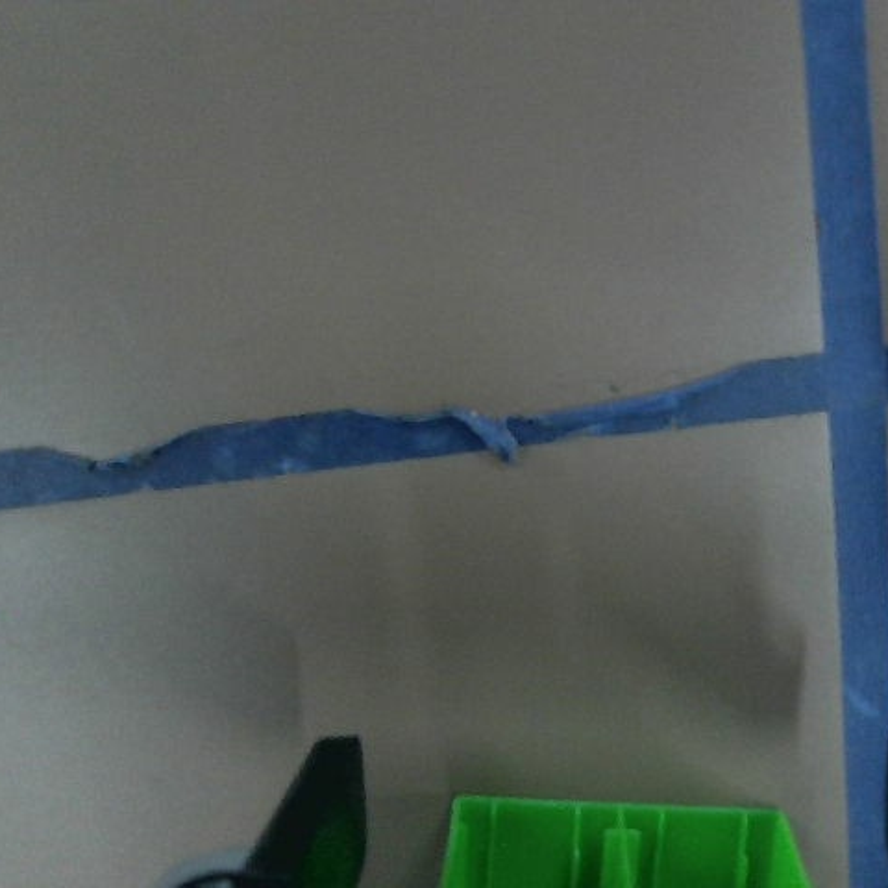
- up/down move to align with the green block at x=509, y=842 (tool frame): down by 1.4 centimetres
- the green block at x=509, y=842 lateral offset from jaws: left by 2.1 centimetres
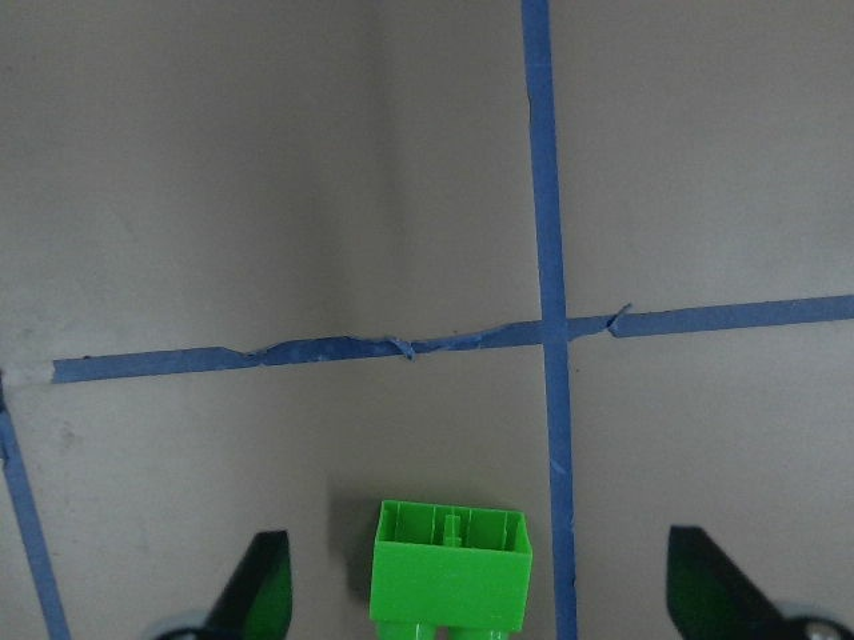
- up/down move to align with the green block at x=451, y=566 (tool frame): down by 4.6 centimetres
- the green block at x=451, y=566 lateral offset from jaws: left by 0.4 centimetres
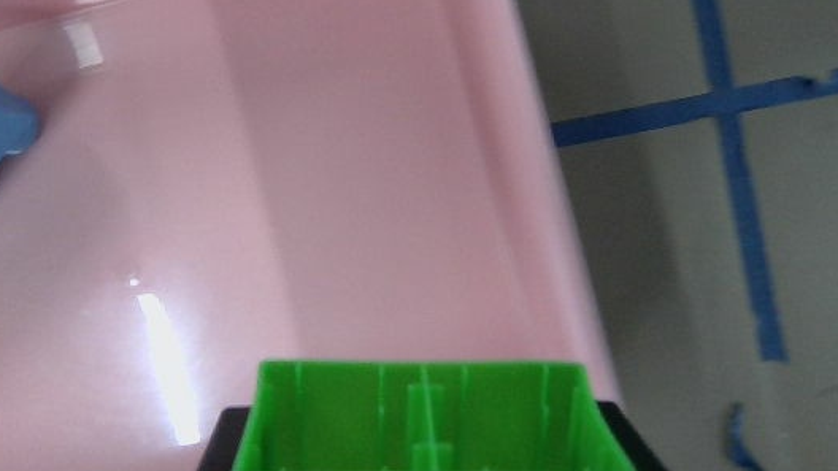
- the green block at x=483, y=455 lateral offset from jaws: right by 1.2 centimetres
